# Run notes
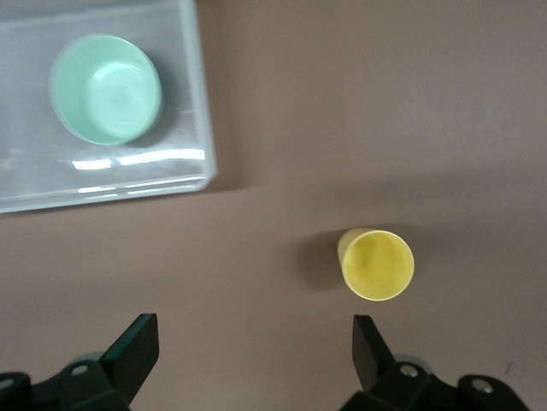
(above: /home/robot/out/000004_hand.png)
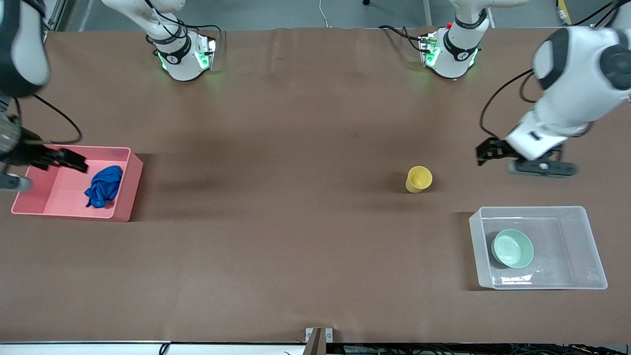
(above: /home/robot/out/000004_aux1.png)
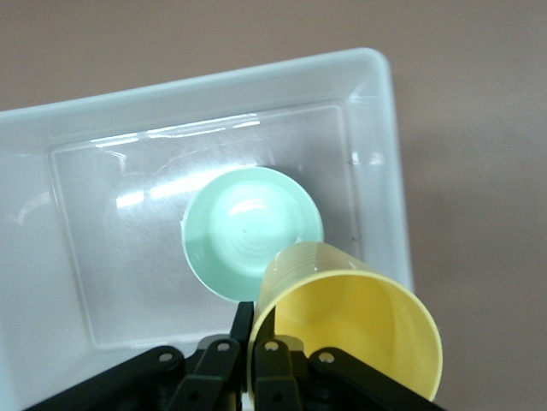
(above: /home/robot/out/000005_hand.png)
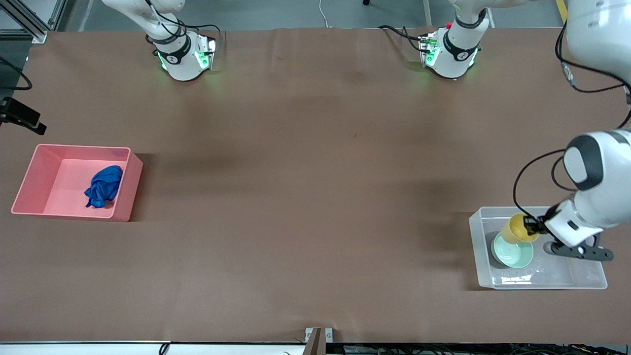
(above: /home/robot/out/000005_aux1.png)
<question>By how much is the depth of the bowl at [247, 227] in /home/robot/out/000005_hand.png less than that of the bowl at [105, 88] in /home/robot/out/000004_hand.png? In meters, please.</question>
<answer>0.080</answer>
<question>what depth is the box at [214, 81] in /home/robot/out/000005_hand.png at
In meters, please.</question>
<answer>0.213</answer>
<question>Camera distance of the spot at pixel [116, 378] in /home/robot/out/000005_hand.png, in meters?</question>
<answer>0.099</answer>
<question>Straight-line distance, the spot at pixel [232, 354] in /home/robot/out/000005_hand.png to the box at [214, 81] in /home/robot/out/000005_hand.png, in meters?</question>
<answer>0.168</answer>
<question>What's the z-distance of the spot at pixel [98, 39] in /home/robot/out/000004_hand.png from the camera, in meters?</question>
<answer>0.385</answer>
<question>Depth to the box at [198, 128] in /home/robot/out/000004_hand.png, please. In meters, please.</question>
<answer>0.411</answer>
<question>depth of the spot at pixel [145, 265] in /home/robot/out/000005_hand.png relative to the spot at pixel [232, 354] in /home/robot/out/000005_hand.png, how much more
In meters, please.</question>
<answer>0.221</answer>
